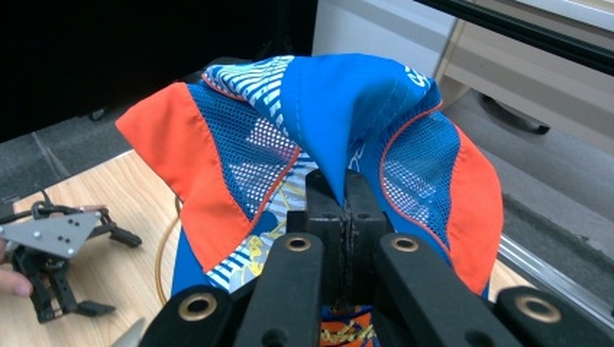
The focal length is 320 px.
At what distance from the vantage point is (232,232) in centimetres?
13.9

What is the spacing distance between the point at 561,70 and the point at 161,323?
1444mm

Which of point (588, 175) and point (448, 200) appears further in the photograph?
point (588, 175)

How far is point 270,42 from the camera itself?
155.0 centimetres

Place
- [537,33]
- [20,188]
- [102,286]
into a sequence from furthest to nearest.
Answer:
[20,188]
[537,33]
[102,286]

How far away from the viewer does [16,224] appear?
1.026 ft

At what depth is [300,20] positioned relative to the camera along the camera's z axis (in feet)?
5.152

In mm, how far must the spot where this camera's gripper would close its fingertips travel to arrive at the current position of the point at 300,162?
37

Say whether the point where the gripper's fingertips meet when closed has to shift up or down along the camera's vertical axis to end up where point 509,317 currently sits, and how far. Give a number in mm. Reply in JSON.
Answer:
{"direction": "down", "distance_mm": 18}

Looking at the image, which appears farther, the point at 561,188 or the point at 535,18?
the point at 561,188

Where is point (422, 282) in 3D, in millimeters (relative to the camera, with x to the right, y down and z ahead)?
(21, 20, 58)

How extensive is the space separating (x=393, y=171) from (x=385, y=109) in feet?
0.097

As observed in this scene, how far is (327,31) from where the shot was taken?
173.9 centimetres

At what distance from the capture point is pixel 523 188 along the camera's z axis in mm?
1400

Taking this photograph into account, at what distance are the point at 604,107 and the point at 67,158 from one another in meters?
2.108

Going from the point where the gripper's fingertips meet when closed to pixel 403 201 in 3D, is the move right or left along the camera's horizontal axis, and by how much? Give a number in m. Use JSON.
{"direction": "right", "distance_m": 0.034}

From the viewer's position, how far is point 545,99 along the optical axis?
117.1 centimetres

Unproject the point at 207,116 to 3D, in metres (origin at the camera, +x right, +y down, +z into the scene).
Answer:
(-0.046, -0.027, 0.148)

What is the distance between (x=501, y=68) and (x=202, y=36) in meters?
1.401

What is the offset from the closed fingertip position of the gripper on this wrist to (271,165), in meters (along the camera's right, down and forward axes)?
(-0.025, -0.010, 0.034)

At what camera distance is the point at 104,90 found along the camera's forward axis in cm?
145.2

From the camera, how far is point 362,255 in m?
0.081

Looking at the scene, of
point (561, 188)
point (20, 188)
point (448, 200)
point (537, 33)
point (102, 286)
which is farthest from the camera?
point (561, 188)

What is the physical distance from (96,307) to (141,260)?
0.271ft

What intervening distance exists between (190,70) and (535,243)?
5.908 feet

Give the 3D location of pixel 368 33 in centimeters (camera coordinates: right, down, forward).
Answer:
(30.6, -68.9, 154.8)

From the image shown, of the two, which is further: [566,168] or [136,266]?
[566,168]
